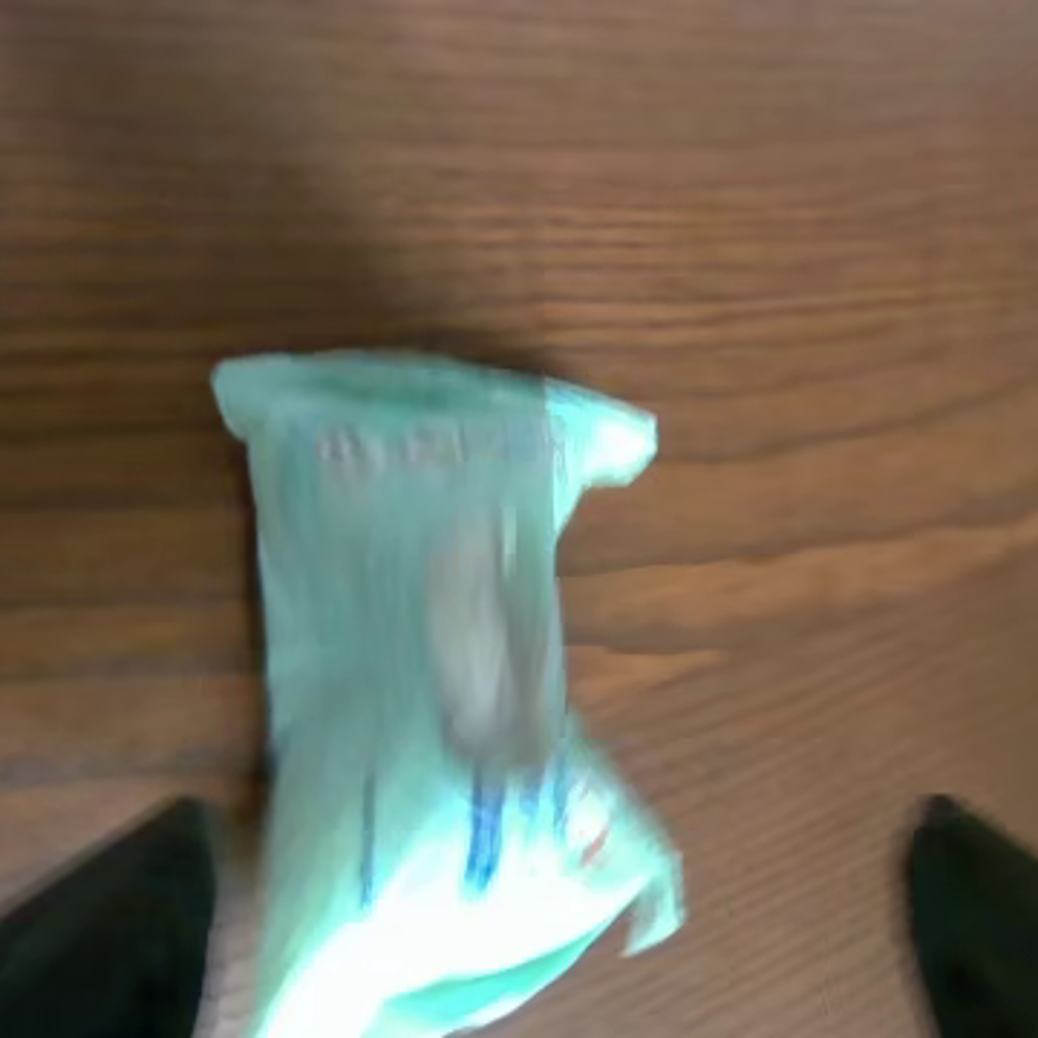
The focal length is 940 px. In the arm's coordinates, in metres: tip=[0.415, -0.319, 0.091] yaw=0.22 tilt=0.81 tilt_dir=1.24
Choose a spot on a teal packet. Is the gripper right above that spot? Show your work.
Teal packet: at (465, 846)
Going straight down, the gripper lands at: (339, 800)
Error right in the picture ≈ 0.018 m
Error up in the picture ≈ -0.007 m
Picture right, in the arm's axes = (cos(yaw), sin(yaw)) = (cos(0.22), sin(0.22)) = (0.976, 0.218)
Picture up, in the arm's axes = (-sin(yaw), cos(yaw)) = (-0.218, 0.976)
Move = error right × picture right + error up × picture up = 0.018 × (0.976, 0.218) + (-0.007) × (-0.218, 0.976) = (0.019, -0.003) m
New position = tip + move = (0.415, -0.319) + (0.019, -0.003) = (0.434, -0.322) m
Distance to move = √(0.019² + (-0.003)²) = 0.019 m
Lined up (within 0.02 m)? 0.019 < 0.02, so yes
